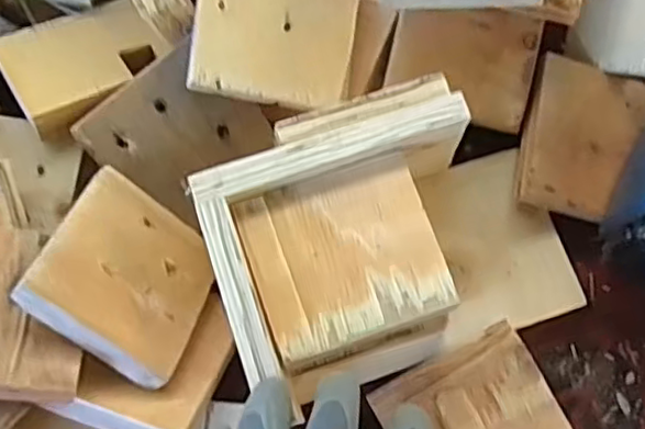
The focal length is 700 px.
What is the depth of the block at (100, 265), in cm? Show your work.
Opposite edges: (47, 240), (192, 337)
True size ≈ 8.9 cm
Apparent size = √((192 − 47)² + (337 − 240)²) = 174 px
Depth = focal length × true size / apparent size = 700 × 8.9 / 174 = 35.8 cm
